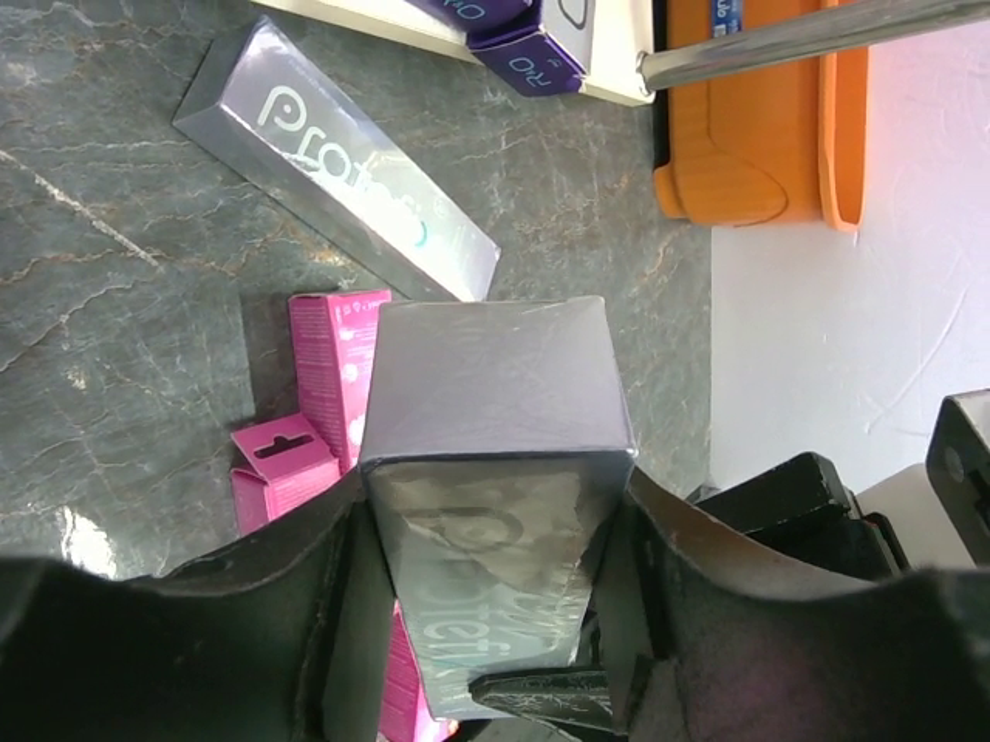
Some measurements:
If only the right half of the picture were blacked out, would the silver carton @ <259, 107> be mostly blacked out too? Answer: no
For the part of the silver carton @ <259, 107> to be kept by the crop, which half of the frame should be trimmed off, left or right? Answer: right
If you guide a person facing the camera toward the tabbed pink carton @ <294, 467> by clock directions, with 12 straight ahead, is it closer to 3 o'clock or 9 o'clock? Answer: 3 o'clock
